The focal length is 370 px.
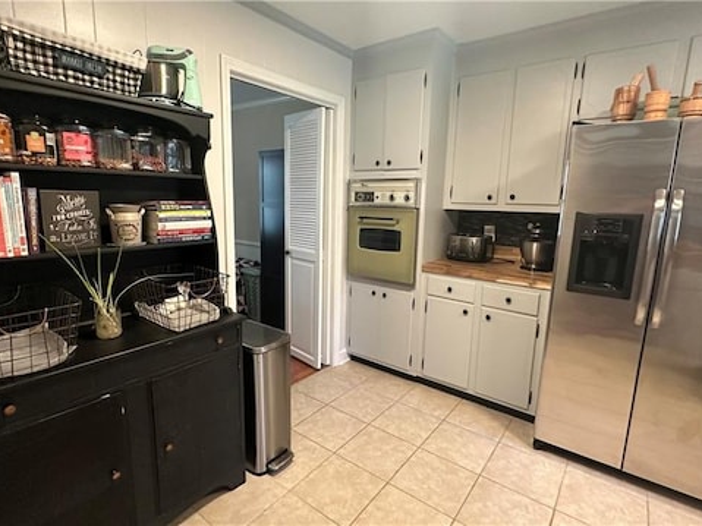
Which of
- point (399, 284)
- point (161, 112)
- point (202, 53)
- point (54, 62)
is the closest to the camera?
point (54, 62)

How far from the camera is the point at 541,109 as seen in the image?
248 cm

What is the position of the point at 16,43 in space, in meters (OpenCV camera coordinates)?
(-1.04, -0.68, 1.14)

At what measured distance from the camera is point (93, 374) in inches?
49.0

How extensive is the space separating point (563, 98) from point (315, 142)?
1.69 m

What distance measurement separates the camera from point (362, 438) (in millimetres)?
2241

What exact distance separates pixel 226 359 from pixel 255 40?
1.78 metres

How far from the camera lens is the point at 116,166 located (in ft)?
4.74

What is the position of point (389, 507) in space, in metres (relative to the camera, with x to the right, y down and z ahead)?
(0.18, 1.15, 1.75)

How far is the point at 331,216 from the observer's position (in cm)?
292

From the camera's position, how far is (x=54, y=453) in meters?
1.19

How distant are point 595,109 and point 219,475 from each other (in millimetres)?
2923

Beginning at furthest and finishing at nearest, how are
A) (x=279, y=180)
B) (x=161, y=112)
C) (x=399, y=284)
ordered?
(x=279, y=180)
(x=399, y=284)
(x=161, y=112)

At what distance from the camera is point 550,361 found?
6.74 ft

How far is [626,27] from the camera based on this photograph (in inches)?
86.4

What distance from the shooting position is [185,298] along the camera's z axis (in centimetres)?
165

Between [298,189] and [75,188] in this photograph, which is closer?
[75,188]

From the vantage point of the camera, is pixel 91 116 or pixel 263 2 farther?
pixel 263 2

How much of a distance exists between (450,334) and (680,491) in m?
1.36

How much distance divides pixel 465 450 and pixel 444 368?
650 mm

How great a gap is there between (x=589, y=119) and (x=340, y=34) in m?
1.70

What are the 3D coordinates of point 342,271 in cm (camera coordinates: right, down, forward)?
(-8, 7, 309)

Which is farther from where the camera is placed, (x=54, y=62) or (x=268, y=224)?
(x=268, y=224)
